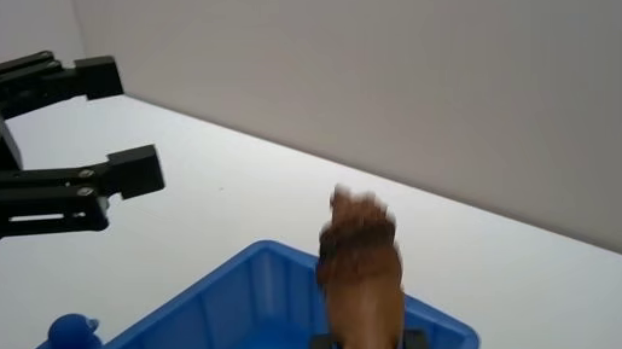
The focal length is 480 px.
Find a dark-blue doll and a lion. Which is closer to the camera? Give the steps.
Dark-blue doll: at (60, 347), depth ~ 31.7 cm
Lion: at (362, 292), depth ~ 16.8 cm
Comparison: 16.8 < 31.7
Answer: lion
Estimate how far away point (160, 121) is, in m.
0.705
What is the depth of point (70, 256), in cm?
44.2
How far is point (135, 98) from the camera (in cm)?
79.5
